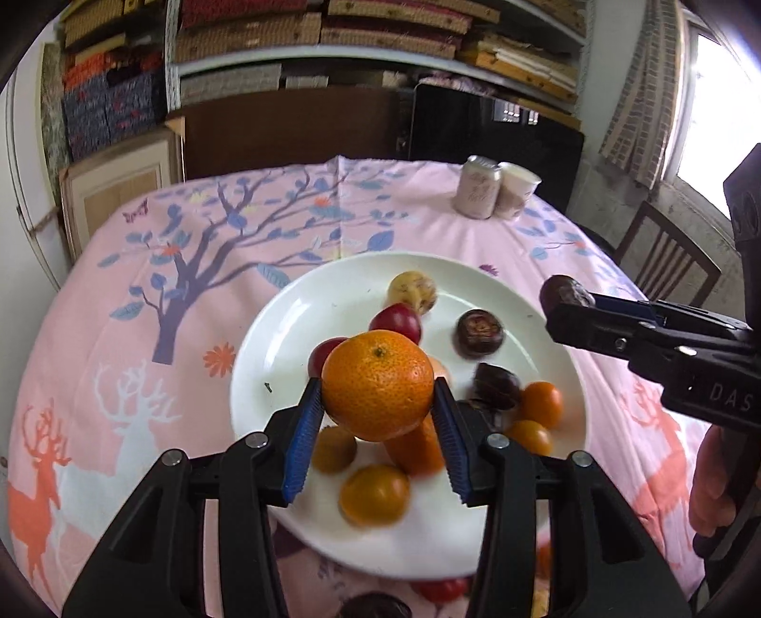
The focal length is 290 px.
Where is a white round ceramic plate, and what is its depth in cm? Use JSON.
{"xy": [336, 299], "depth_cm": 24.8}
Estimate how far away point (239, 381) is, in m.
0.17
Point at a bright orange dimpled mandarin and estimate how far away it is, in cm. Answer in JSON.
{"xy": [376, 376], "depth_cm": 10.3}
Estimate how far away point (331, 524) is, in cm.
12.6
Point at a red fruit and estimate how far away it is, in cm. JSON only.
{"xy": [400, 318], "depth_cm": 20.6}
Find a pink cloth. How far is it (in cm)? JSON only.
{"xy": [128, 374], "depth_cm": 17.9}
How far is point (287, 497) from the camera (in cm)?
6.1
